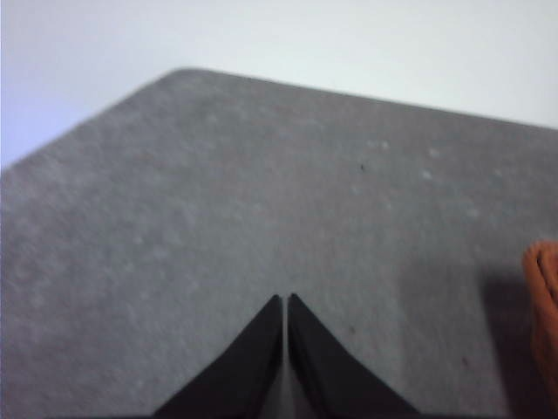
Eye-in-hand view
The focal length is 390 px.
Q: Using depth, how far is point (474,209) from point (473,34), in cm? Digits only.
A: 36.4
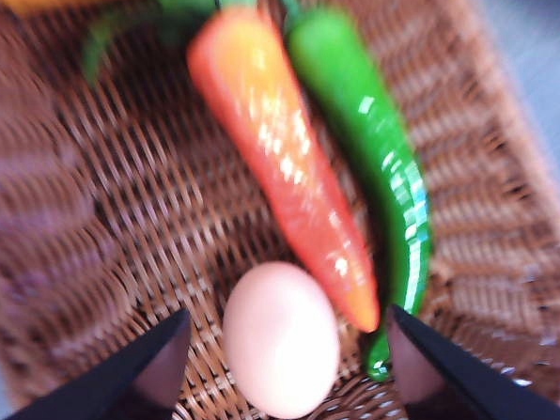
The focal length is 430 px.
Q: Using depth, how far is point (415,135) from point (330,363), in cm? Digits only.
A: 10.1
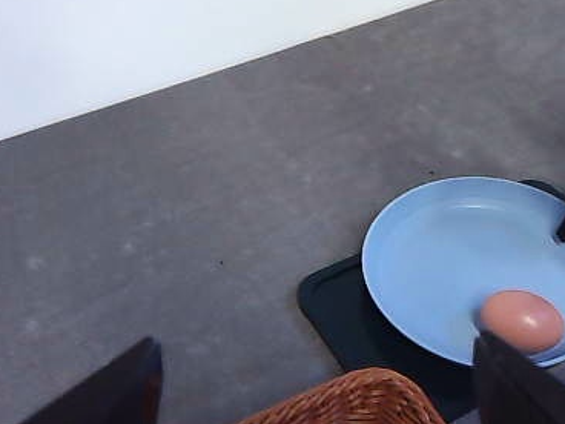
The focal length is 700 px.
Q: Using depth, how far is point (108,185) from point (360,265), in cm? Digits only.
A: 27.9
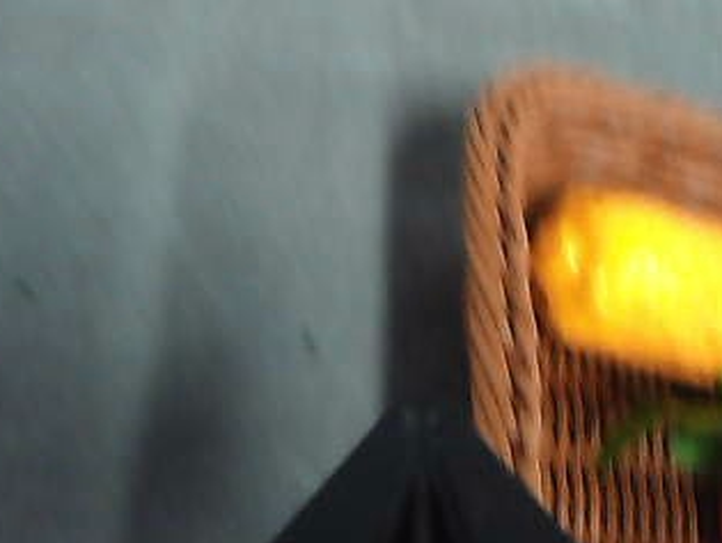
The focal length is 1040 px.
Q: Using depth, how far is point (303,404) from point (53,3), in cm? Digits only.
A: 14.3
